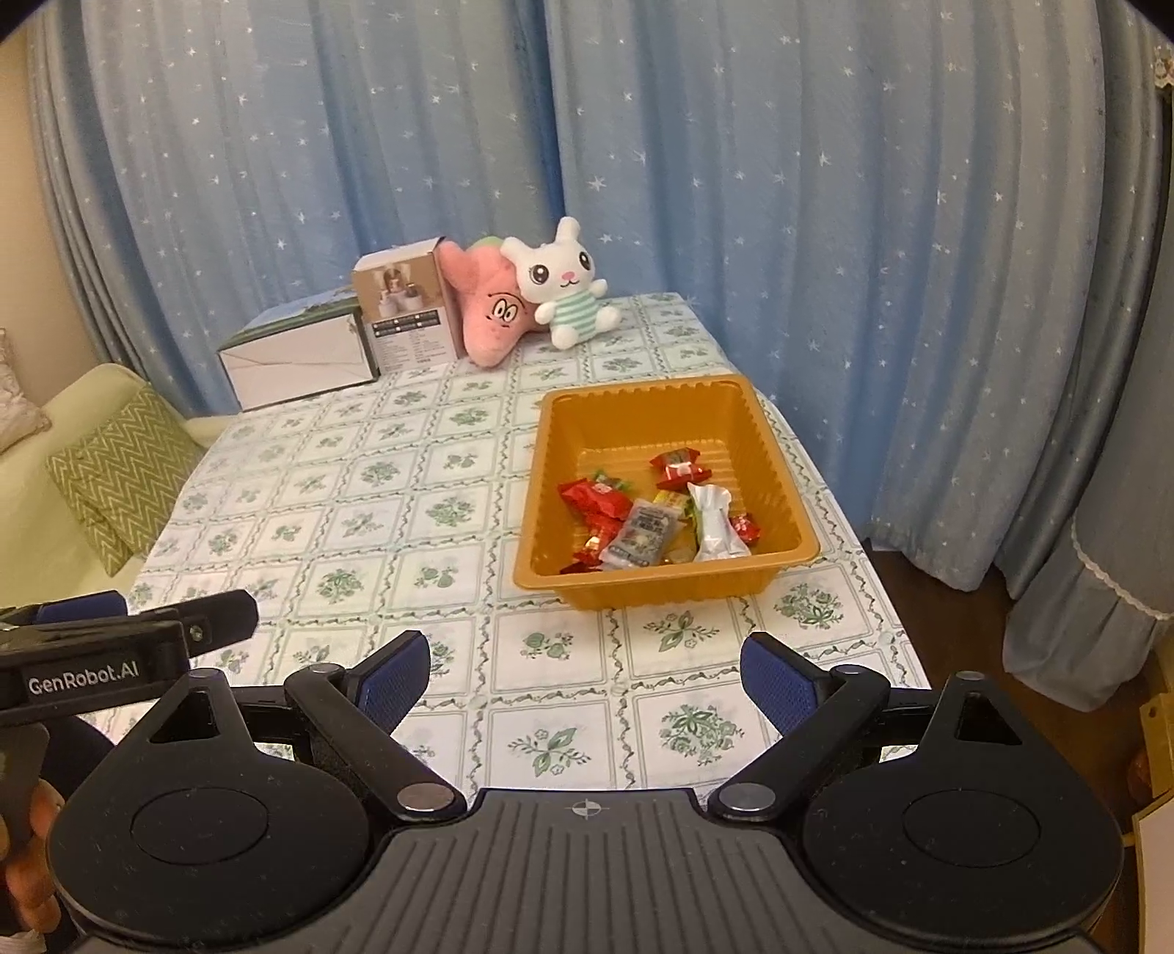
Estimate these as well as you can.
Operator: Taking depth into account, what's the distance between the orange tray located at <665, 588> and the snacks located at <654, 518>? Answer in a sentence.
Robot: My estimate is 81 millimetres.
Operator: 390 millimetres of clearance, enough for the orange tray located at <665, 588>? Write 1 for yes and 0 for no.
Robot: 1
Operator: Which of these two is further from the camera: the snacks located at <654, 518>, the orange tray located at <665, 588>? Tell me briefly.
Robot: Farther: the snacks
